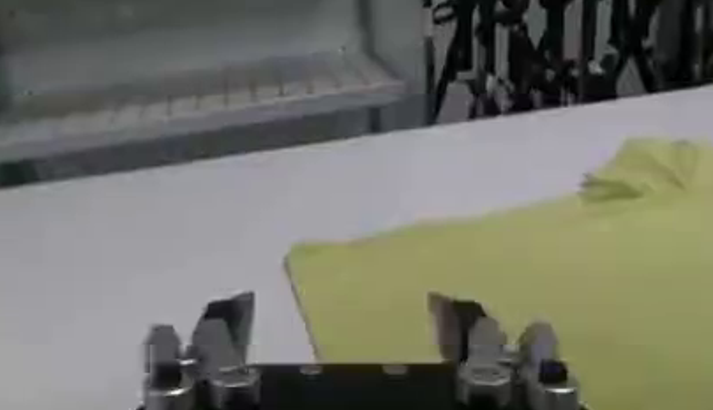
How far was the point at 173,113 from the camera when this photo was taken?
3.647ft

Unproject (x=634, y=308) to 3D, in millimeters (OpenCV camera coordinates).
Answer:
(168, 62, 374)

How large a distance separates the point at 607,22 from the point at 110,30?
1247mm

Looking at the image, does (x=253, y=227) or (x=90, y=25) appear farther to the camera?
(x=90, y=25)

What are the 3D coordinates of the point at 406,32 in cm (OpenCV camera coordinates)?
(9.6, -33.4, 112.2)

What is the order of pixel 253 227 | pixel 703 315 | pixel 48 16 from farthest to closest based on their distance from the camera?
1. pixel 48 16
2. pixel 253 227
3. pixel 703 315

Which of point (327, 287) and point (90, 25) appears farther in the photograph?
point (90, 25)

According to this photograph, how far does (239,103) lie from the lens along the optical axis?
1.13 meters

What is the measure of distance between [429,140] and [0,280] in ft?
1.51

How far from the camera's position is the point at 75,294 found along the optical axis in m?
0.44

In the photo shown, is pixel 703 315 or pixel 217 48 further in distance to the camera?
pixel 217 48

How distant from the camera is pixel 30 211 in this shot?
59.0 centimetres

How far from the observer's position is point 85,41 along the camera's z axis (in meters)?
1.32

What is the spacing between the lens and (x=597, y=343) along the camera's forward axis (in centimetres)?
34.8

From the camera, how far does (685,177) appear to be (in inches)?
20.84

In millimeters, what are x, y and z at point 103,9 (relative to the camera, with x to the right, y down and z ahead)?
(-601, -462, 1307)

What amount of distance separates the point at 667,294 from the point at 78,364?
376mm

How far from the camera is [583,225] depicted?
0.47m

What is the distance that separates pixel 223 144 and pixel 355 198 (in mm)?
974

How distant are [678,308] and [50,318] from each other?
42.1 cm

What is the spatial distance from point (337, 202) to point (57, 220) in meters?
0.28

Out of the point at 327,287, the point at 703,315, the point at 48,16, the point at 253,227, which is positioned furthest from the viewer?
the point at 48,16

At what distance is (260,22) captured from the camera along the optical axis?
1.40 m
